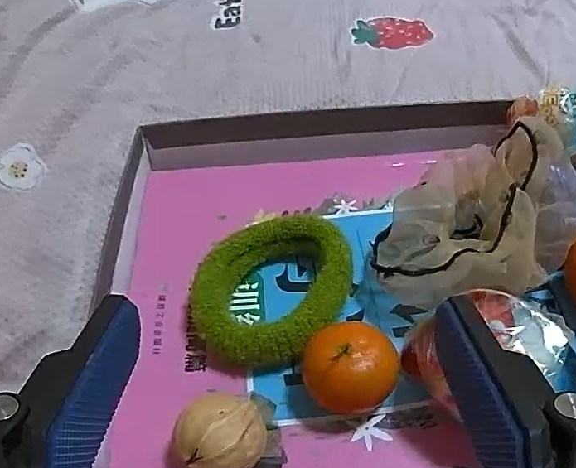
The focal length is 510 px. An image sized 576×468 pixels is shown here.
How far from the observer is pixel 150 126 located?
0.964ft

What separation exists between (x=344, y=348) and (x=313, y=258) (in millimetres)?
70

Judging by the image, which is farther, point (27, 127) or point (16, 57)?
point (16, 57)

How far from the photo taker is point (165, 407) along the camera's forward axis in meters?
0.204

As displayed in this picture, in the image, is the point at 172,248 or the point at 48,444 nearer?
the point at 48,444

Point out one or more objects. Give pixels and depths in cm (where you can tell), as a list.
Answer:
- crumpled beige mesh pouch (475, 239)
- lilac bedspread (52, 98): 34.2 cm
- fuzzy green hair ring (272, 293)
- smooth round orange (350, 365): 18.8 cm
- shallow box (127, 231): 25.7 cm

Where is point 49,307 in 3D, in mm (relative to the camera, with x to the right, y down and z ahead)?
(-119, 40, 236)

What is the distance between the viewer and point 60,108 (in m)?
0.336

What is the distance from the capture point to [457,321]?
10.6 centimetres

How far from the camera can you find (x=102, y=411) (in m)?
0.095

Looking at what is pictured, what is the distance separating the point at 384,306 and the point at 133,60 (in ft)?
0.924

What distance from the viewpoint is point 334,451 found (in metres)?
0.190

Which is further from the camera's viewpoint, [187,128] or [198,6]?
[198,6]

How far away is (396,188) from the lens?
0.289 meters

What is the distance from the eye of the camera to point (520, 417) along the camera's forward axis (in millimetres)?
77

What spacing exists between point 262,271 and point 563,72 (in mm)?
316

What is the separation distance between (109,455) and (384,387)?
0.372 feet

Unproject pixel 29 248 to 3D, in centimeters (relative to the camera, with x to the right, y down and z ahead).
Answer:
(-14.3, 1.2, 25.8)
